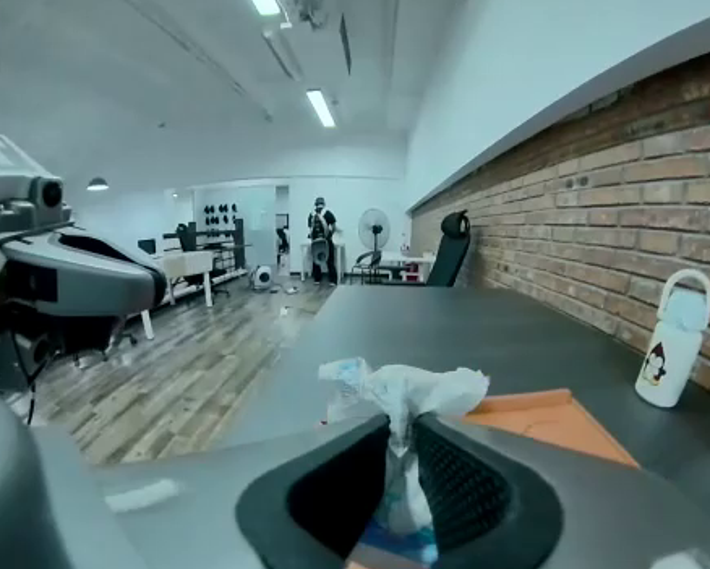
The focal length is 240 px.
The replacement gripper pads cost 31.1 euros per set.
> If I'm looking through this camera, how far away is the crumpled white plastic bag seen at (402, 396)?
10.5 cm
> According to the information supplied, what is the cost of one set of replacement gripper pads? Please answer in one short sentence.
One set of replacement gripper pads costs 31.1 euros.
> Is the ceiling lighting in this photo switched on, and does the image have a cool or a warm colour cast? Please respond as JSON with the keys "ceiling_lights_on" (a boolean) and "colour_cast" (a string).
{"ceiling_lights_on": true, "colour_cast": "cool"}
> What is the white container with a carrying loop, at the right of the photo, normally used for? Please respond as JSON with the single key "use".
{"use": "holding and carrying drinks"}
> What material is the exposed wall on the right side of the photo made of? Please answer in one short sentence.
The exposed wall on the right is made of brick.
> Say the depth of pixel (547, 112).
56.6 cm
